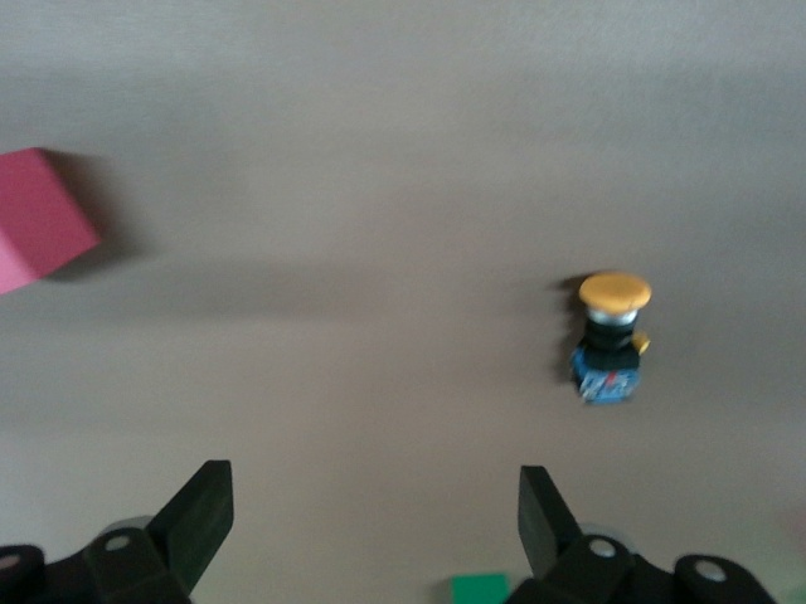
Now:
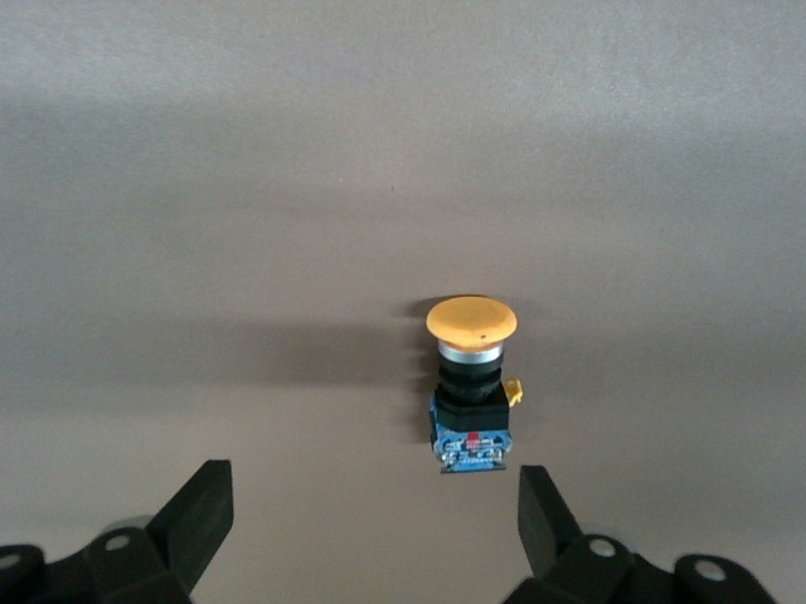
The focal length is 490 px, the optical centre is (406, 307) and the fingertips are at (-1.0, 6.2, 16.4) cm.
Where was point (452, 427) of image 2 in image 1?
[598, 368]
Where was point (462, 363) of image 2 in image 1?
[607, 325]
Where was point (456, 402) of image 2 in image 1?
[600, 350]
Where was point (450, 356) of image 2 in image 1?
[596, 319]
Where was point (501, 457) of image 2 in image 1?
[629, 393]
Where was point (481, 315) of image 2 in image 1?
[624, 287]
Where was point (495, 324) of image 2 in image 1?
[635, 294]
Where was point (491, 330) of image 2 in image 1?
[632, 299]
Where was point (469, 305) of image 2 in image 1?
[614, 279]
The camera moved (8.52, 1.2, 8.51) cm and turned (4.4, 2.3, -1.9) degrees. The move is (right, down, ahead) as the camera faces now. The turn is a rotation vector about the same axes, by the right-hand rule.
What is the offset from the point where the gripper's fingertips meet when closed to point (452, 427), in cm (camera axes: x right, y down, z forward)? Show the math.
Same point in image 1: (598, 368)
Lens distortion: small
Corrected for the turn = (598, 368) rotated by (-4.4, -2.3, 1.9) degrees = (575, 411)
Parallax in x = 575 - 452 = 123 px
Pixels from centre = 575 - 406 = 169 px
Depth = (focal length · move right - pixels from centre · move ahead) / parallax = (490 · 8.52 - 169 · 8.51) / 123 = (4174.8 - 1438.19) / 123 = 2736.61 / 123 = 22.2 cm
Right of the camera = (x - centre x) · depth / focal length = (452 - 406) · 22.2 / 490 = 2.1 cm
Down from the camera = (y - centre y) · depth / focal length = (427 - 307) · 22.2 / 490 = 5.4 cm
Offset = (right, down, depth) - fingertips = (2.1, 5.4, 22.2) - (-1.0, 6.2, 16.4) = (3.1, -0.8, 5.8) cm
Between the fingers? no
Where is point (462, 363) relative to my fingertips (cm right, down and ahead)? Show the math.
Same point in image 1: (607, 325)
Lens distortion: small
Corrected for the turn = (607, 325) rotated by (-4.4, -2.3, 1.9) degrees = (584, 369)
Parallax in x = 584 - 462 = 122 px
Pixels from centre = 584 - 406 = 178 px
Depth = (focal length · move right - pixels from centre · move ahead) / parallax = (490 · 8.52 - 178 · 8.51) / 122 = (4174.8 - 1514.78) / 122 = 2660.02 / 122 = 21.8 cm
Right of the camera = (x - centre x) · depth / focal length = (462 - 406) · 21.8 / 490 = 2.5 cm
Down from the camera = (y - centre y) · depth / focal length = (363 - 307) · 21.8 / 490 = 2.5 cm
Offset = (right, down, depth) - fingertips = (2.5, 2.5, 21.8) - (-1.0, 6.2, 16.4) = (3.5, -3.7, 5.4) cm
Between the fingers? no
